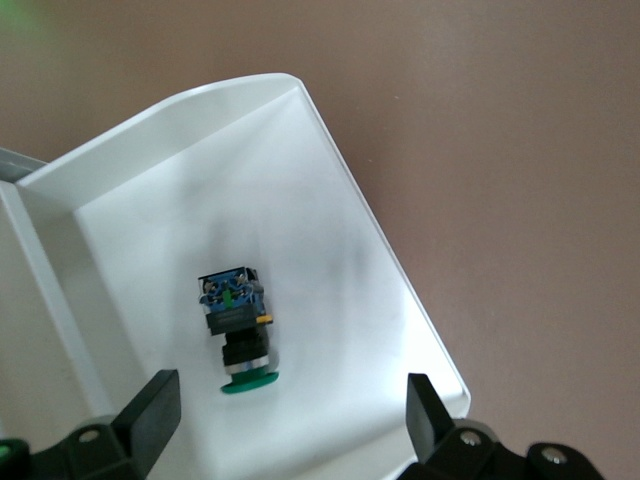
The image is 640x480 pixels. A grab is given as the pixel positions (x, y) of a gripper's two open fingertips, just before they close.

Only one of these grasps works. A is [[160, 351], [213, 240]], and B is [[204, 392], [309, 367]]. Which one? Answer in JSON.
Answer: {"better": "B", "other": "slips"}

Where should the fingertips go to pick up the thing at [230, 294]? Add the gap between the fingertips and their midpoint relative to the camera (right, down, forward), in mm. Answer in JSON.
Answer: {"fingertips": [[208, 336], [287, 313]], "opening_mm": 58, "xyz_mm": [-52, 58, 266]}

